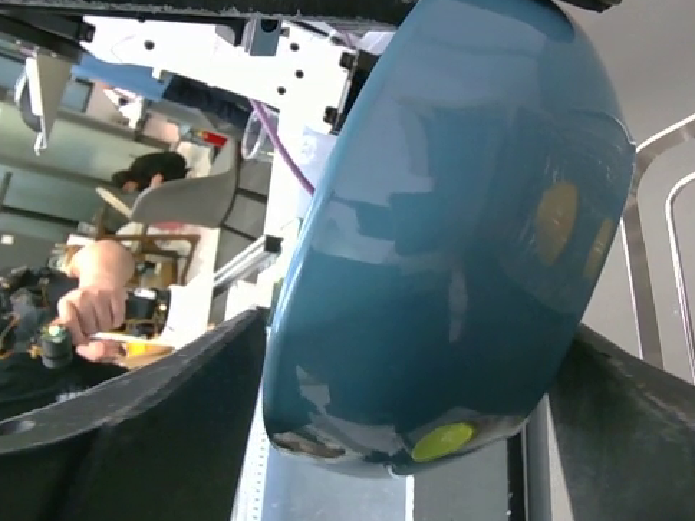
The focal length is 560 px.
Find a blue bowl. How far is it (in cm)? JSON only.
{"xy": [460, 228], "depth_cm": 9.0}
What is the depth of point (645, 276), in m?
0.367
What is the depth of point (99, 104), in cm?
456.8
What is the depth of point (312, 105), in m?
0.449
